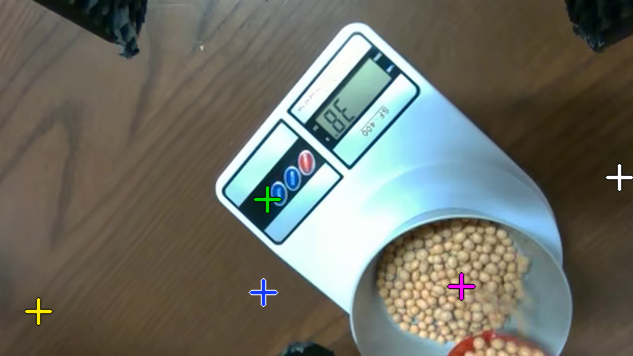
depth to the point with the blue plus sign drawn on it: 35.2 centimeters.
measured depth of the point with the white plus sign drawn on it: 28.8 centimeters.
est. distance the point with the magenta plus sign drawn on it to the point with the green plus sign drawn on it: 13.7 centimeters.
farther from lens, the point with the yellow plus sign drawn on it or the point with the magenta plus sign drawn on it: The point with the yellow plus sign drawn on it.
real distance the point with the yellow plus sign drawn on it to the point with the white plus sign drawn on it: 45.3 centimeters.
